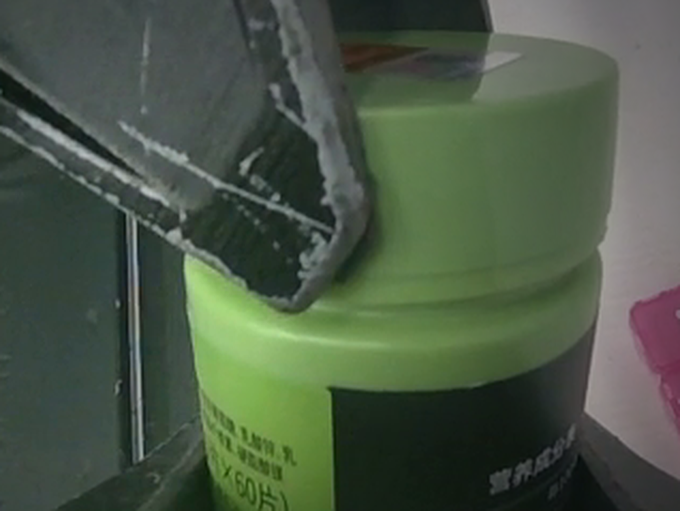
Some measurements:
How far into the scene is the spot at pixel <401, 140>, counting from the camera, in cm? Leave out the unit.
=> 7.4
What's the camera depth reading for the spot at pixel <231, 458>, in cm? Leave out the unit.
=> 9.7
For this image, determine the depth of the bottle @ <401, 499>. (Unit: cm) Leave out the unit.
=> 8.9
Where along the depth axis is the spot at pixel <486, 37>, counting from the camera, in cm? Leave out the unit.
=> 11.0
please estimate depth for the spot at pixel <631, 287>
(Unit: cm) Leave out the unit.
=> 33.3
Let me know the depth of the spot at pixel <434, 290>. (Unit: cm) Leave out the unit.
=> 7.9
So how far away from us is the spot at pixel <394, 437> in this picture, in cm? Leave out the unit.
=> 8.5
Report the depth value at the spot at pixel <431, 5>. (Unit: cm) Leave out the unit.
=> 11.5
